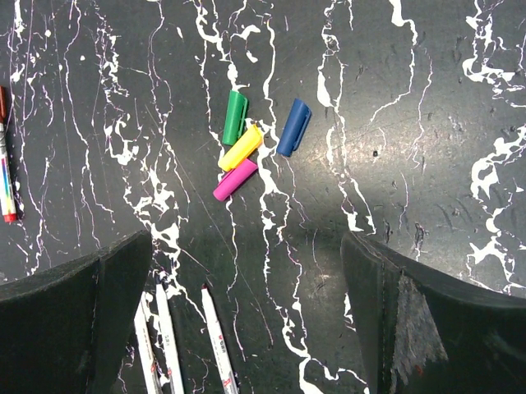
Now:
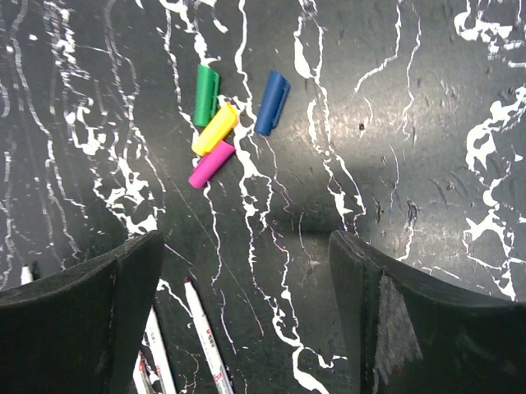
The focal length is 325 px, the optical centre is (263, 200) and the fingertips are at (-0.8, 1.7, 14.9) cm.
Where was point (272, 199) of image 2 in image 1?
[289, 215]
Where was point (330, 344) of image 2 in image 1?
[337, 356]
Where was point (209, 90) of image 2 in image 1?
[238, 113]
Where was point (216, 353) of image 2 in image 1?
[226, 359]
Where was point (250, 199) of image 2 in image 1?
[268, 213]
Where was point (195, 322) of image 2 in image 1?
[208, 328]
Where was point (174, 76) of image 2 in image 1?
[207, 99]
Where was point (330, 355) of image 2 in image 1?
[336, 368]
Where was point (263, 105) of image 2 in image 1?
[286, 129]
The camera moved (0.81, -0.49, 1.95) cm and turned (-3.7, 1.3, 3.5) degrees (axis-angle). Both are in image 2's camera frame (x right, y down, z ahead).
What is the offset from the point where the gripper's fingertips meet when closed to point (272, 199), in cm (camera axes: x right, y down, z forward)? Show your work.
Same point in image 1: (289, 215)
Lens distortion: small
Without the rotation = (289, 215) rotated by (3.7, -1.3, -3.5) degrees = (282, 193)
Shift in x = 282 - 272 = 10 px
Pixels from centre = 282 - 263 = 19 px
Depth = (focal length · move right - pixels from centre · move ahead) / shift = (325 · 0.81 - 19 · 1.95) / 10 = (263.25 - 37.05) / 10 = 226.2 / 10 = 22.6 cm
Right of the camera = (x - centre x) · depth / focal length = (272 - 263) · 22.6 / 325 = 0.6 cm
Down from the camera = (y - centre y) · depth / focal length = (199 - 200) · 22.6 / 325 = -0.1 cm
Offset = (right, down, depth) - fingertips = (0.6, -0.1, 22.6) - (-0.8, 1.7, 14.9) = (1.4, -1.8, 7.7) cm
If I closed now, would that point be between the fingertips? no
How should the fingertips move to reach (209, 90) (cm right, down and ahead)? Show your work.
Same point in image 1: (238, 113)
Lens distortion: small
Without the rotation = (238, 113) rotated by (3.7, -1.3, -3.5) degrees = (224, 92)
Shift in x = 224 - 209 = 15 px
Pixels from centre = 224 - 263 = -39 px
Depth = (focal length · move right - pixels from centre · move ahead) / shift = (325 · 0.81 - (-39) · 1.95) / 15 = (263.25 - (-76.05)) / 15 = 339.3 / 15 = 22.6 cm
Right of the camera = (x - centre x) · depth / focal length = (209 - 263) · 22.6 / 325 = -3.8 cm
Down from the camera = (y - centre y) · depth / focal length = (90 - 200) · 22.6 / 325 = -7.6 cm
Offset = (right, down, depth) - fingertips = (-3.8, -7.6, 22.6) - (-0.8, 1.7, 14.9) = (-3.0, -9.3, 7.7) cm
If I closed now, would that point be between the fingertips? no
